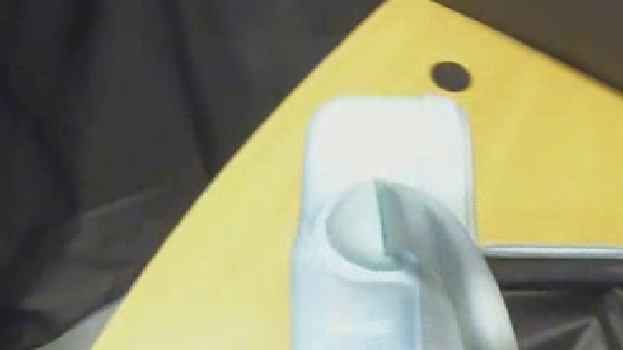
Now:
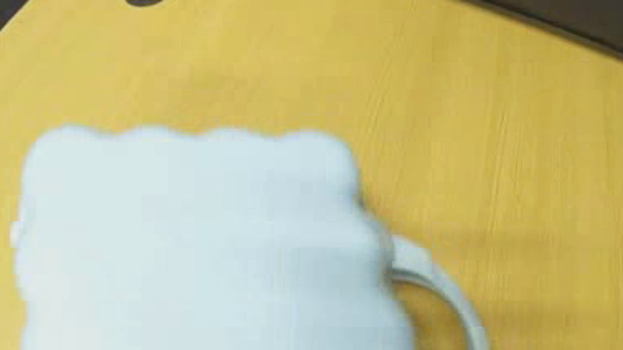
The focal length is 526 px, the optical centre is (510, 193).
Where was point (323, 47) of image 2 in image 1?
[600, 159]
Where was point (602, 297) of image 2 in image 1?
out of view
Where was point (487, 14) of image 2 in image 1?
out of view
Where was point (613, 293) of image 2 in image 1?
out of view
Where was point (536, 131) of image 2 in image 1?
out of view
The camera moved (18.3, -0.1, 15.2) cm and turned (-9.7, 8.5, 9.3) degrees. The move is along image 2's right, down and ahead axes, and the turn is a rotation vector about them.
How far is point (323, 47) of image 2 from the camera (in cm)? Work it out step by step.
Same point in image 1: (600, 159)
Lens distortion: too large to triangulate
Depth ≈ 48.2 cm
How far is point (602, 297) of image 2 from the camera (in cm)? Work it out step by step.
Same point in image 1: out of view, so can't triangulate
Depth ≈ 46.1 cm
